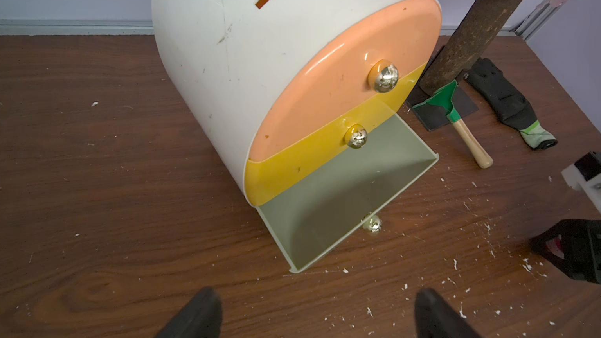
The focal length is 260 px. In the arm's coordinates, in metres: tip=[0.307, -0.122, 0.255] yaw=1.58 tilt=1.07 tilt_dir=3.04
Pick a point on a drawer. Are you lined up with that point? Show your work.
Drawer: pixel (263, 30)
Spot straight below the gripper: (269, 320)
Gap right in the picture ≈ -0.033 m
Gap up in the picture ≈ 0.139 m
Picture right, in the arm's axes = (cos(yaw), sin(yaw)) = (cos(1.58), sin(1.58)) = (-0.009, 1.000)
Picture up, in the arm's axes = (-sin(yaw), cos(yaw)) = (-1.000, -0.009)
Move = gap right * picture right + gap up * picture up = -0.033 * (-0.009, 1.000) + 0.139 * (-1.000, -0.009) = (-0.139, -0.034) m
Target = tip + move = (0.307, -0.122) + (-0.139, -0.034) = (0.168, -0.156) m
Length of the move = sqrt((-0.139)^2 + (-0.034)^2) = 0.143 m
Lined up (within 0.02 m)? 0.143 >= 0.02, so no
